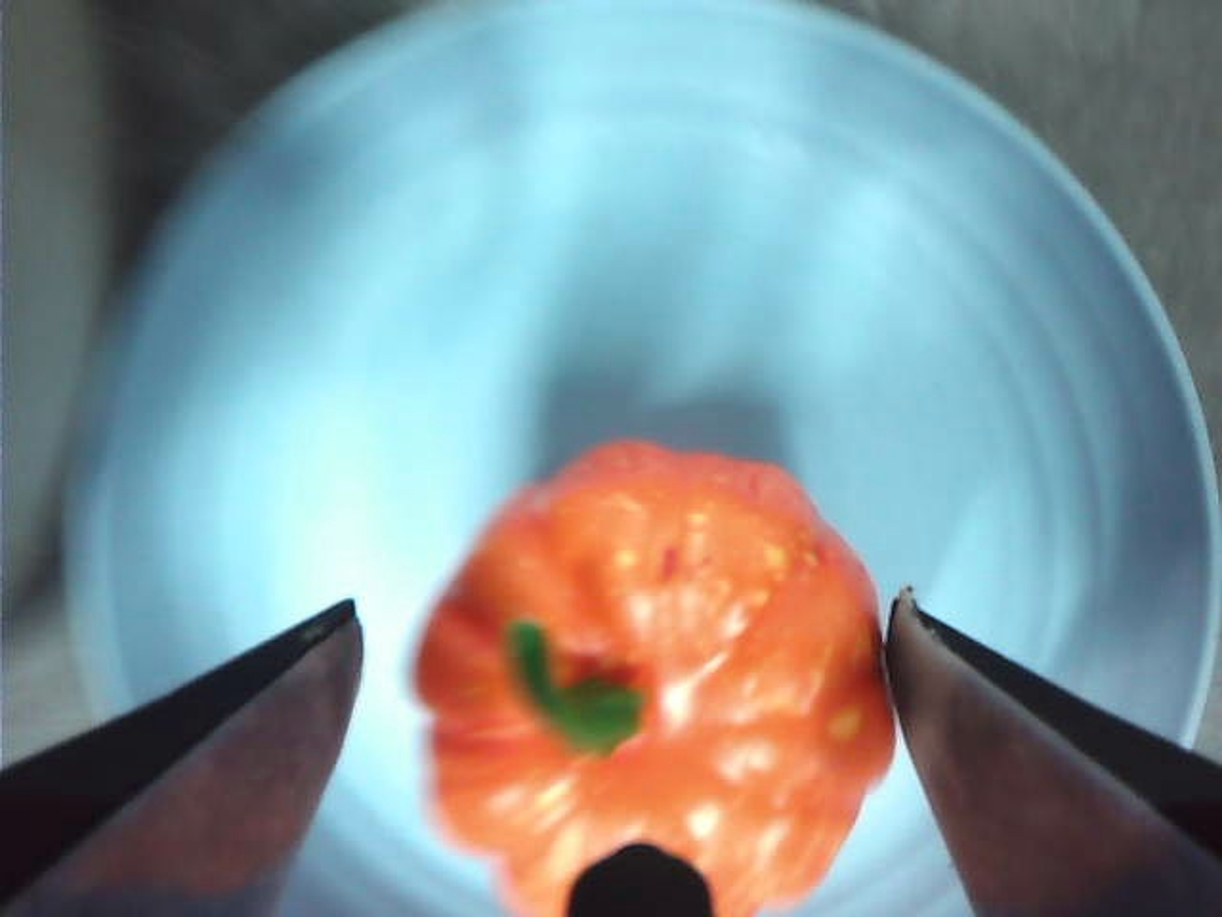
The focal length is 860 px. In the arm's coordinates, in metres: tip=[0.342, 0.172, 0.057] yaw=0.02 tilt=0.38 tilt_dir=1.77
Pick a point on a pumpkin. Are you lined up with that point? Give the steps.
Pumpkin: at (659, 688)
Going straight down, the gripper lands at: (625, 622)
Error right in the image ~ 0.006 m
Error up in the image ~ -0.007 m
Image right, in the arm's axes = (cos(yaw), sin(yaw)) = (cos(0.02), sin(0.02)) = (1.000, 0.020)
Image up, in the arm's axes = (-sin(yaw), cos(yaw)) = (-0.020, 1.000)
Move = error right * image right + error up * image up = 0.006 * (1.000, 0.020) + (-0.007) * (-0.020, 1.000) = (0.006, -0.007) m
Target = tip + move = (0.342, 0.172) + (0.006, -0.007) = (0.348, 0.165) m
Distance to move = sqrt(0.006**2 + (-0.007)**2) = 0.009 m
Lined up (within 0.02 m)? 0.009 < 0.02, so yes
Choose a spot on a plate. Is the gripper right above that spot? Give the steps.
Plate: at (631, 289)
Going straight down, the gripper lands at: (625, 622)
Error right in the image ~ -0.002 m
Error up in the image ~ 0.060 m
Image right, in the arm's axes = (cos(yaw), sin(yaw)) = (cos(0.02), sin(0.02)) = (1.000, 0.020)
Image up, in the arm's axes = (-sin(yaw), cos(yaw)) = (-0.020, 1.000)
Move = error right * image right + error up * image up = -0.002 * (1.000, 0.020) + 0.060 * (-0.020, 1.000) = (-0.003, 0.060) m
Target = tip + move = (0.342, 0.172) + (-0.003, 0.060) = (0.339, 0.232) m
Distance to move = sqrt((-0.003)**2 + 0.060**2) = 0.060 m
Lined up (within 0.02 m)? 0.060 >= 0.02, so no
